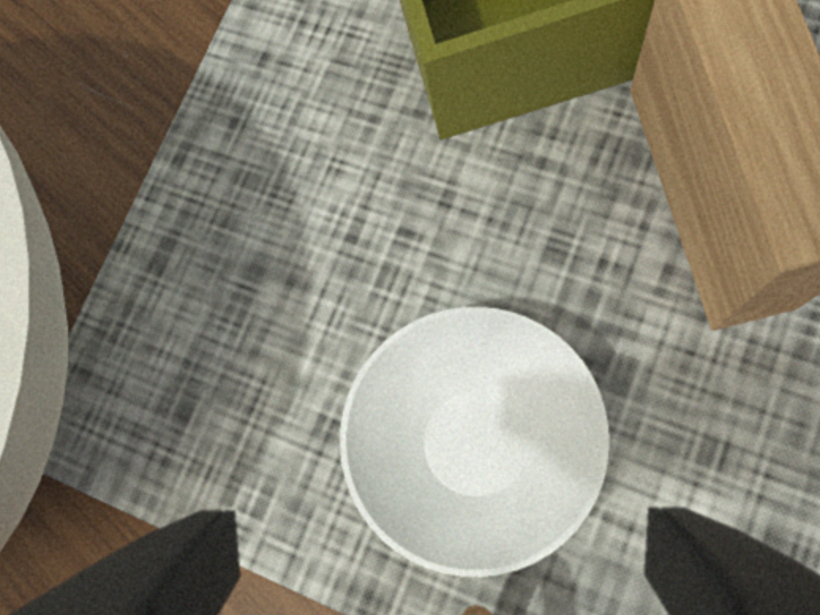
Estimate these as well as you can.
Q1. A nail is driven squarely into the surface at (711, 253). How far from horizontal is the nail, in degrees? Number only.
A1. 0

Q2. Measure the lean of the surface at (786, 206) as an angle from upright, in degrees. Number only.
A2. 90

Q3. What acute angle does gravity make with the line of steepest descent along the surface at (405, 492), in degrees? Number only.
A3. 44

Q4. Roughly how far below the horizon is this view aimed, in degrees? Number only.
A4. 71

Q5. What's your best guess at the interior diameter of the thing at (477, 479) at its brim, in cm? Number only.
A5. 8

